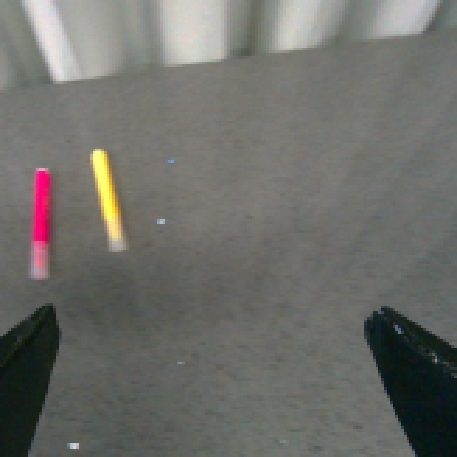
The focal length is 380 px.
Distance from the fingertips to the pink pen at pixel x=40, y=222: 32.8cm.
